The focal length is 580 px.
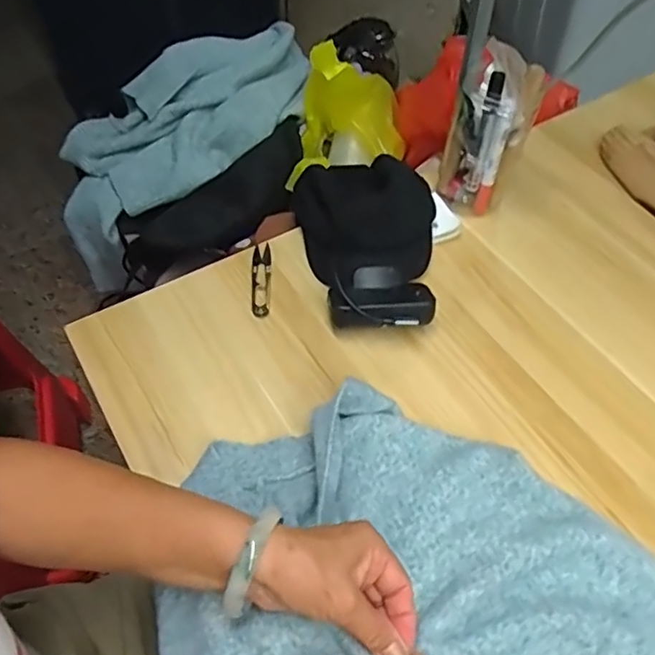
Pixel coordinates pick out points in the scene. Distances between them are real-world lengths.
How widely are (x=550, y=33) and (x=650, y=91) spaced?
2.779 feet

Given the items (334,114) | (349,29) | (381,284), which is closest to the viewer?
(381,284)

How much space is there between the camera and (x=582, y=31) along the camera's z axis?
4.752 ft

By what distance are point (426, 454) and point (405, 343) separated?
5.34 inches

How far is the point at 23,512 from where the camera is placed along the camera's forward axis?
352mm

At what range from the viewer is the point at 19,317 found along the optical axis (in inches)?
54.28

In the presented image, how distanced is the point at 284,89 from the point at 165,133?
0.190 metres

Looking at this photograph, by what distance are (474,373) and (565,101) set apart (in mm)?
570

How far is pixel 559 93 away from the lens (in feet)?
2.988

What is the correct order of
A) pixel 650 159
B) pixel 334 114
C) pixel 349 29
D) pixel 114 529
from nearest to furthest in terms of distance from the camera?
1. pixel 114 529
2. pixel 650 159
3. pixel 334 114
4. pixel 349 29

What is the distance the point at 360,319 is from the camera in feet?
1.829

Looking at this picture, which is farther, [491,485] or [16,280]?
[16,280]

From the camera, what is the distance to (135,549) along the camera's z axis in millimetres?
359

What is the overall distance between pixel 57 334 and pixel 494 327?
1.087 metres

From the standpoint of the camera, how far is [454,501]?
45.0 centimetres

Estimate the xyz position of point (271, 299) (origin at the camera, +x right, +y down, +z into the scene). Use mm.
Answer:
(-59, -30, 603)

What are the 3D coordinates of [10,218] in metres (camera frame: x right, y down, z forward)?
(-0.824, -0.284, 1.467)

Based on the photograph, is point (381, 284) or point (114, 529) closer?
point (114, 529)

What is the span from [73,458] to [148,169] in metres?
0.561

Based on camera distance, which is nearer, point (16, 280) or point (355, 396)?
point (355, 396)

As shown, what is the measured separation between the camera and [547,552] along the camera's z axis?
0.427 metres

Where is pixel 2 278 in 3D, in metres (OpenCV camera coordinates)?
(-0.835, -0.127, 1.451)

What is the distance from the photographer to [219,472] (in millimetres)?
461
